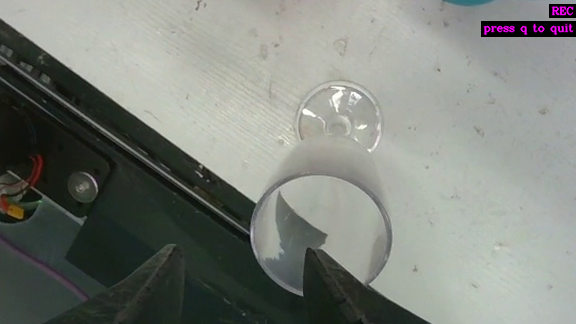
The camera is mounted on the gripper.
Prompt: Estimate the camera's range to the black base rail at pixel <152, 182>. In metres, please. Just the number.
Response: 0.420

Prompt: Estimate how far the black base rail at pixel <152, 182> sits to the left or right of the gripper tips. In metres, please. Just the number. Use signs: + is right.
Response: -0.085

